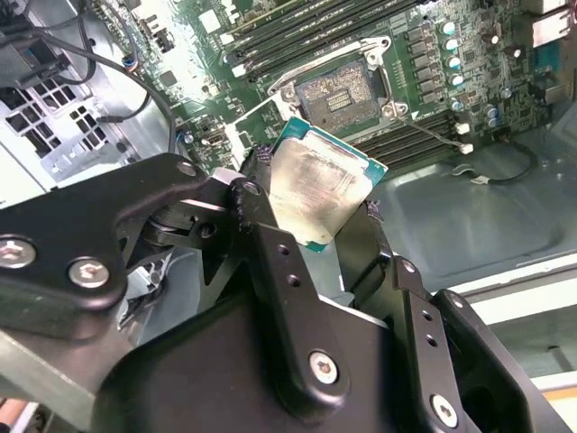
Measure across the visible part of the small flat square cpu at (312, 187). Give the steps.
True size ~ 4.1 cm
Opposite edges: (271, 163), (354, 211)
Apparent size = sqrt((354 - 271)**2 + (211 - 163)**2) = 96 px
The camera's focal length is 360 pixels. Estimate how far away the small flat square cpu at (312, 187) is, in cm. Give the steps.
Distance = focal length * true size / apparent size = 360 * 4.1 / 96 = 15.4 cm
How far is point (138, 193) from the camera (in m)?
0.085
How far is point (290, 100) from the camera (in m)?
0.294
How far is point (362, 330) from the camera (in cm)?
8.6
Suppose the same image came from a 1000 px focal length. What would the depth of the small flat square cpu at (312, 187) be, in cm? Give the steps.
Distance = focal length * true size / apparent size = 1000 * 4.1 / 96 = 42.7 cm
